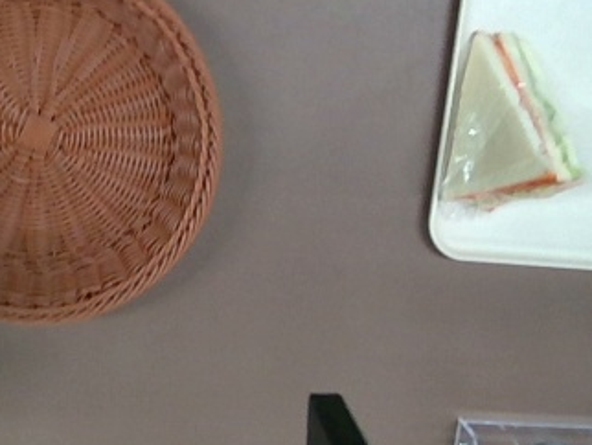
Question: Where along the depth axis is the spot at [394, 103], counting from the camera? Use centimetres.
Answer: The camera sees the spot at [394, 103] at a depth of 61.5cm.

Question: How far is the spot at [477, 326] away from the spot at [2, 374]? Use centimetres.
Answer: A straight line from the spot at [477, 326] to the spot at [2, 374] would be 42.7cm long.

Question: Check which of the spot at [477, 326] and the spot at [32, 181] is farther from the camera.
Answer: As for the spot at [477, 326] and the spot at [32, 181], the farther away is the spot at [477, 326].

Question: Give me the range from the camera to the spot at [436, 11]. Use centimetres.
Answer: The z-distance from the camera to the spot at [436, 11] is 60.1cm.

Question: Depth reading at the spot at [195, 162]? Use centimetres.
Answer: The spot at [195, 162] lies at roughly 55.1cm from the camera.

